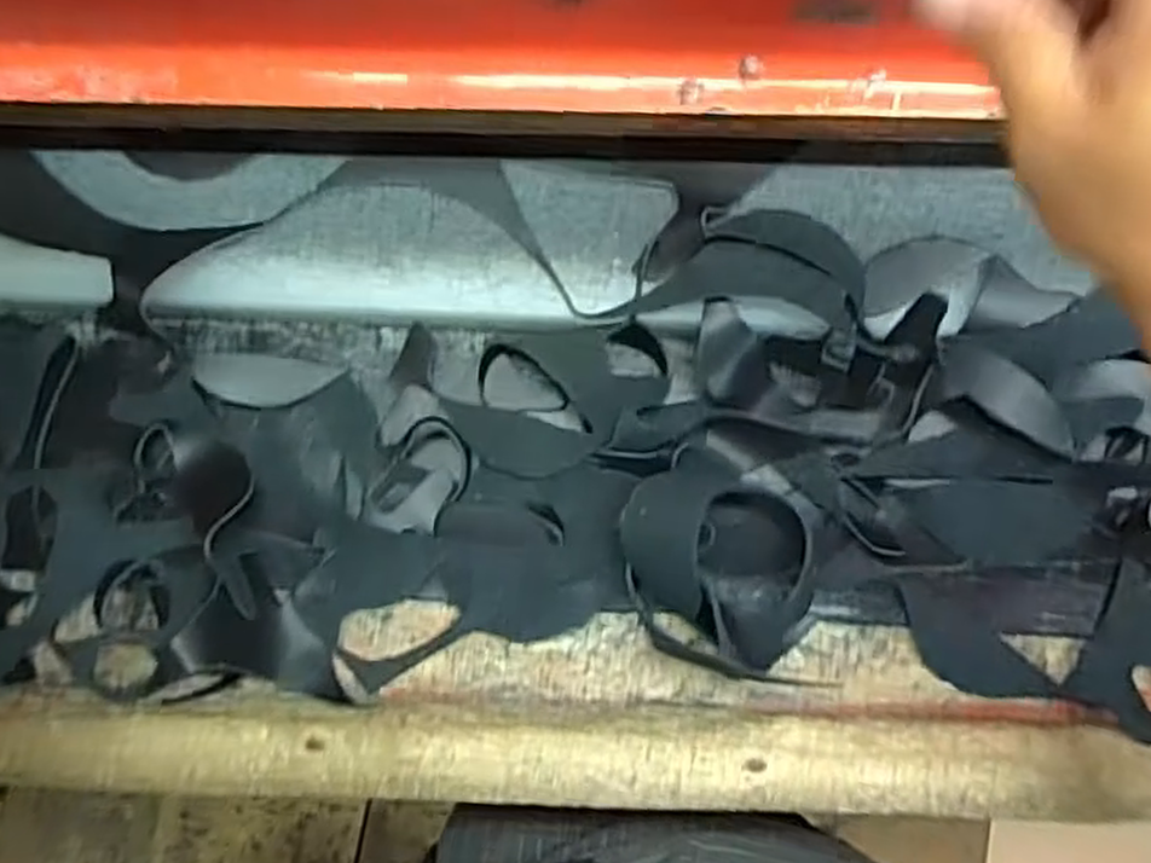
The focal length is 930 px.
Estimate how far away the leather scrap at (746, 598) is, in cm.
45.0
